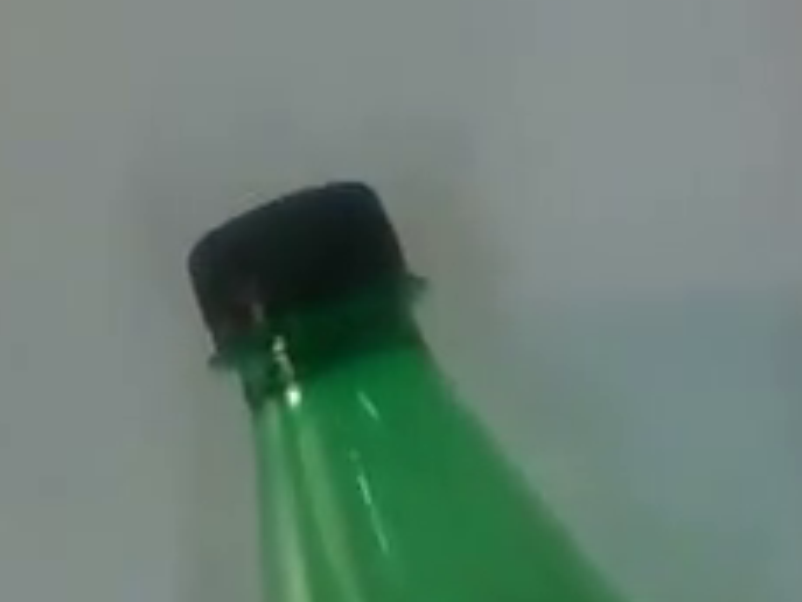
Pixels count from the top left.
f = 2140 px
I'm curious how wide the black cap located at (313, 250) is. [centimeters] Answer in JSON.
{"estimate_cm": 1.6}
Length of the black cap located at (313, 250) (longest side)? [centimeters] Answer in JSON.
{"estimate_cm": 2.8}
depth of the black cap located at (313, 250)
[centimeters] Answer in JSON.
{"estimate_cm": 28.3}
